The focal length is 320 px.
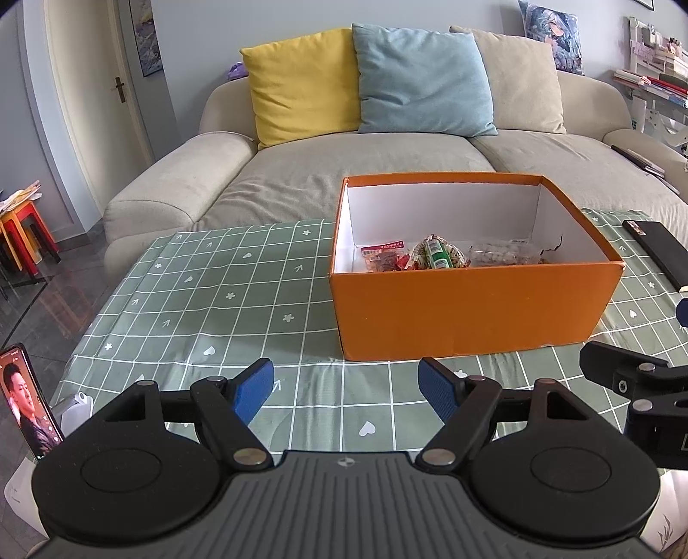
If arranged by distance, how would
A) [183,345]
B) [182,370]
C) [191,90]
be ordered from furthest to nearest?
[191,90], [183,345], [182,370]

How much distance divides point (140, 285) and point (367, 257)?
39.6cm

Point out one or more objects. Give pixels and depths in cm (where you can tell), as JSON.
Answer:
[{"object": "beige sofa", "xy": [387, 164], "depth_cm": 70.7}, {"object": "open orange box", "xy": [469, 310], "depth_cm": 26.7}, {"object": "green checked tablecloth", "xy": [224, 301], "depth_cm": 42.5}, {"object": "phone", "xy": [26, 413]}]

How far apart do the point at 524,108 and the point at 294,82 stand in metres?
0.80

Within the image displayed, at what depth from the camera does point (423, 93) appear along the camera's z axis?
2.745 ft

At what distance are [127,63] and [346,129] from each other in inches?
94.74

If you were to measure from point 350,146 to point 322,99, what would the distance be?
0.26 meters

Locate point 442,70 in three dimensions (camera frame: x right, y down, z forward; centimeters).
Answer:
(30.5, -68.0, 80.6)

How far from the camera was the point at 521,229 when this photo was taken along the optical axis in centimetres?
43.6

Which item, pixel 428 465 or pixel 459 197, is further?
pixel 459 197

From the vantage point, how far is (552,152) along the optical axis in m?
0.72

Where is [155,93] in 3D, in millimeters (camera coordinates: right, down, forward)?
(-1550, -1583, 1924)

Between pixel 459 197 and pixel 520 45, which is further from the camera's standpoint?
pixel 520 45

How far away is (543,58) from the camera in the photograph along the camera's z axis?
79.6 cm

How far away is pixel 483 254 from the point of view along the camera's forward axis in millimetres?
394

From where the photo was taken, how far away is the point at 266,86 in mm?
913

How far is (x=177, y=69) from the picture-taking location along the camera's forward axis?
3.587 ft

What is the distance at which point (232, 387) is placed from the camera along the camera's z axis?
0.319ft
